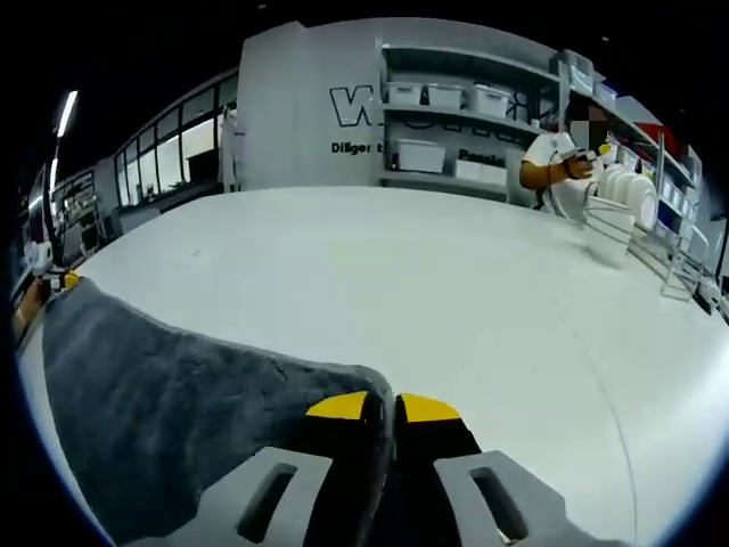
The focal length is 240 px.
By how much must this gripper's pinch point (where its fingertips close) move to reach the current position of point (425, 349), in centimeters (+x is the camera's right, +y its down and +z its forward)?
(2.1, -1.1, 3.4)

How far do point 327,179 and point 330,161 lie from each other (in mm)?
204

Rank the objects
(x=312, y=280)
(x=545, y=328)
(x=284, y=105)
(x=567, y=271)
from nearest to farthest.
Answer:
(x=545, y=328) → (x=312, y=280) → (x=567, y=271) → (x=284, y=105)

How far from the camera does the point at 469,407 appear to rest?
0.12m

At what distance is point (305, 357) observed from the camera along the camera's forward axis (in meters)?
0.15

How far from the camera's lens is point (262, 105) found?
6.055ft

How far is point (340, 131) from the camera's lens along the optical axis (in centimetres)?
208.2

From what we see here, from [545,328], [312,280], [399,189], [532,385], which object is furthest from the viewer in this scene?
[399,189]

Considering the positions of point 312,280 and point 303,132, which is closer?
point 312,280

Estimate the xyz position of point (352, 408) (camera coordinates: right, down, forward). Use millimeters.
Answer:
(-11, 52, 91)

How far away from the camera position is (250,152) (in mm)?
2097

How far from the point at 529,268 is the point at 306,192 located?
2.182 feet

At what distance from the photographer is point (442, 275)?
0.839 ft

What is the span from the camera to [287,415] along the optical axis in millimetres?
105

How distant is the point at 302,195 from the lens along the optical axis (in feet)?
2.14

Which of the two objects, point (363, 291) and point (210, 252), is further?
point (210, 252)

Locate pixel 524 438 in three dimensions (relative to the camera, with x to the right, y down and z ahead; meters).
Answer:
(0.082, 0.086, 0.097)

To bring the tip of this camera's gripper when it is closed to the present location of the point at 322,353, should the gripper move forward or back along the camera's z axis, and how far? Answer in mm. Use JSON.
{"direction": "forward", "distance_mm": 28}

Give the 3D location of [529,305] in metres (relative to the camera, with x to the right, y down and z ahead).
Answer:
(0.151, 0.021, 0.208)

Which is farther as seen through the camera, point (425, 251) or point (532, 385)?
point (425, 251)

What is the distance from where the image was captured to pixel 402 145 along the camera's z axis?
5.725 ft

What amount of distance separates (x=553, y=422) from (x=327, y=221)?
0.42 metres

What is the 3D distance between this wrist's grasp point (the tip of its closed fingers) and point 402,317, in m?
0.07

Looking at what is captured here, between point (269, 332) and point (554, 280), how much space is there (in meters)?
0.33

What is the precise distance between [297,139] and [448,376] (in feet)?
8.79

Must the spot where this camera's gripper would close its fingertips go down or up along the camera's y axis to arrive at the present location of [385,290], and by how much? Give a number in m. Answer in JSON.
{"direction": "up", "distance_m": 0.050}

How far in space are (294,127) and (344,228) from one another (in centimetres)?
241.8
